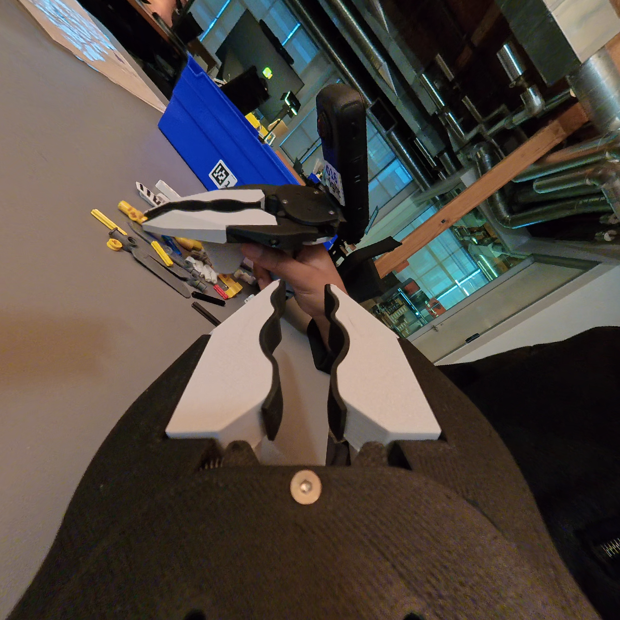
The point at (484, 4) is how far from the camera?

about 2610 mm

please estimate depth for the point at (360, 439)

about 71 mm

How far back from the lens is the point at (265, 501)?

about 48 mm

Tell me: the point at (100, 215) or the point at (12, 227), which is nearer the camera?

the point at (12, 227)

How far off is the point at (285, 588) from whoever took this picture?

about 39 mm

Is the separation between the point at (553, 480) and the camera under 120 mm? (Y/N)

N

